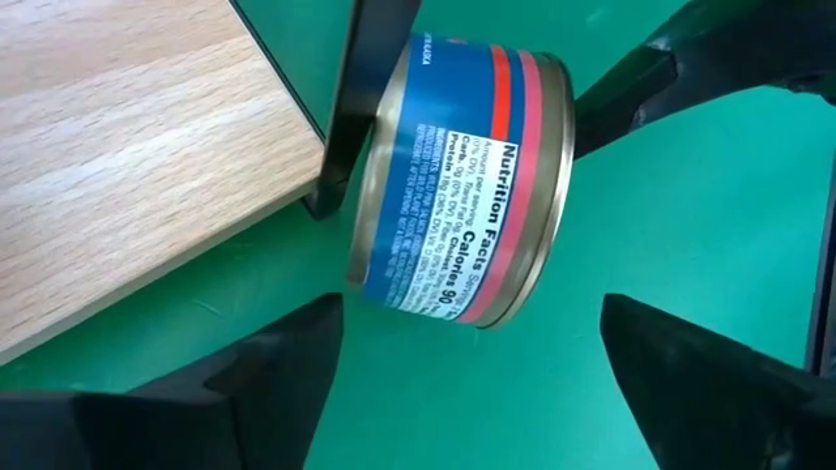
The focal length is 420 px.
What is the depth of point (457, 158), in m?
0.10
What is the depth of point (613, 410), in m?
0.18
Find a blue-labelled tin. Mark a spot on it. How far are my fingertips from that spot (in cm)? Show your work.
Where the fingertips would meet: pixel (461, 313), depth ≈ 11.0 cm
Blue-labelled tin: pixel (468, 167), depth ≈ 9.6 cm
Forward = object depth − fingertip depth = 9.6 − 11.0 = -1.4 cm
Right of the fingertips ≈ 0.0 cm
Down from the fingertips ≈ -3.5 cm
Straight-line distance = √(forward² + right² + down²) = √((-1.4)² + 0.0² + (-3.5)²) = 3.8 cm
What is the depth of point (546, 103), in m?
0.10
